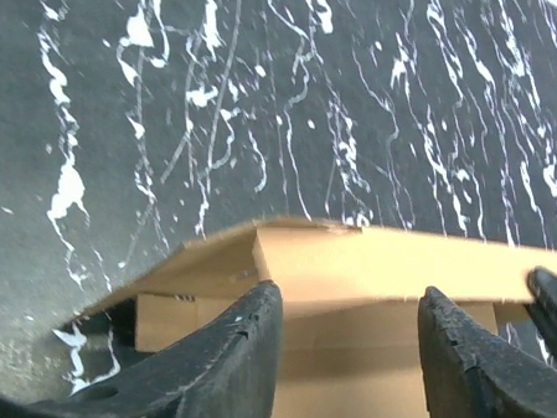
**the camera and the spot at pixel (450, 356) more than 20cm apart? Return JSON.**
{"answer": false}

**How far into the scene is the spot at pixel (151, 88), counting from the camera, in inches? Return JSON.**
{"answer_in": 12.5}

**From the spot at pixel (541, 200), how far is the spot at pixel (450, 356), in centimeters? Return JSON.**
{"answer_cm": 48.8}

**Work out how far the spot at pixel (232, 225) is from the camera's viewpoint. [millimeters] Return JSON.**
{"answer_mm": 315}

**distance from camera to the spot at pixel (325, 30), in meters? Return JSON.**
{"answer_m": 0.420}

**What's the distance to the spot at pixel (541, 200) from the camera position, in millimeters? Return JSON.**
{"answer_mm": 523}

